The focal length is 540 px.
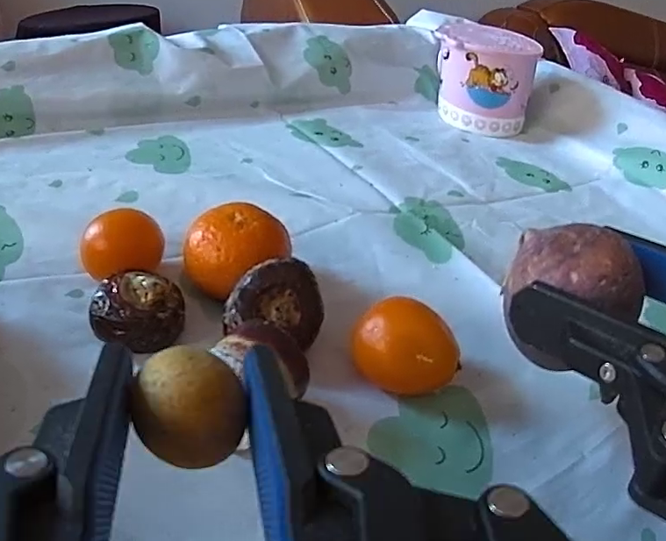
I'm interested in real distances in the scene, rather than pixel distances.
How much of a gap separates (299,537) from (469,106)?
437mm

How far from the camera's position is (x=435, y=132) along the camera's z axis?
17.49 inches

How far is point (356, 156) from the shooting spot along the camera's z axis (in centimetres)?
37.1

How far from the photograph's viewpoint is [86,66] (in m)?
0.376

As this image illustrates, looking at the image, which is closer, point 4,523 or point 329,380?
point 4,523

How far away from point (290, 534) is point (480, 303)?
191mm

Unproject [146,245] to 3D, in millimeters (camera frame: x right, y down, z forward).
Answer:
(-79, -11, 219)

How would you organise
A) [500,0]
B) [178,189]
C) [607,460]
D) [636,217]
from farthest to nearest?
[500,0] → [636,217] → [178,189] → [607,460]

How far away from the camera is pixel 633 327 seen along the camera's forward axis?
123 mm

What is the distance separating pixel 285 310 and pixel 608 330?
11.4 cm

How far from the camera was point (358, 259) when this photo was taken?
10.45 inches

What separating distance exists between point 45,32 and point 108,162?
177.6 centimetres

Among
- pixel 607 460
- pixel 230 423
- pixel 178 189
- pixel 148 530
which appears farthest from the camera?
pixel 178 189

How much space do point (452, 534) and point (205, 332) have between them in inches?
5.96

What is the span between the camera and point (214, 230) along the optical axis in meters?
0.216

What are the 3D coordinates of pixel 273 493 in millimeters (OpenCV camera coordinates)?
(-8, 35, 80)

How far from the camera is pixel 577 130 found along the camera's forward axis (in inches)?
17.93

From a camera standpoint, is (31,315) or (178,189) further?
(178,189)

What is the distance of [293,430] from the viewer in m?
0.091

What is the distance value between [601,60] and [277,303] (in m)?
2.367

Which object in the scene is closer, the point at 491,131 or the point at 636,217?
the point at 636,217

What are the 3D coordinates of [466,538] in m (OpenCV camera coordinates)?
(0.023, 0.041, 0.075)

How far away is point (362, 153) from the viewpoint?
1.236ft
